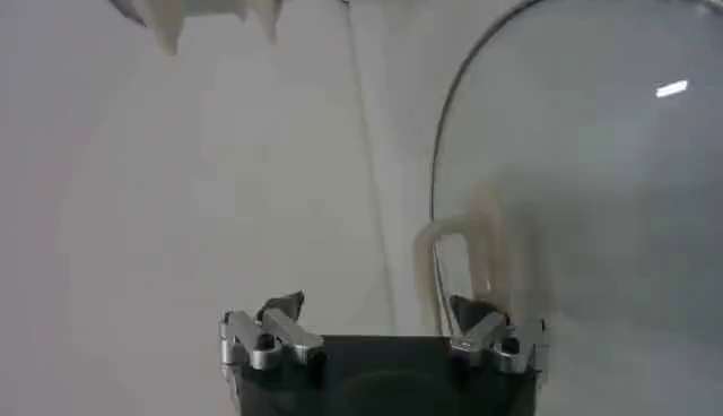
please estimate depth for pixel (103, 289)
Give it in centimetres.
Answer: 50.9 centimetres
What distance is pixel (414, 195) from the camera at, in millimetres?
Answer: 388 millimetres
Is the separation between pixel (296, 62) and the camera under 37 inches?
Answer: yes
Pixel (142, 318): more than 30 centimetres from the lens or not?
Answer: yes
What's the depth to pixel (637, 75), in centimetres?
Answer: 12.9 centimetres
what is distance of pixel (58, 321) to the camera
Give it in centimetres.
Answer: 50.2 centimetres
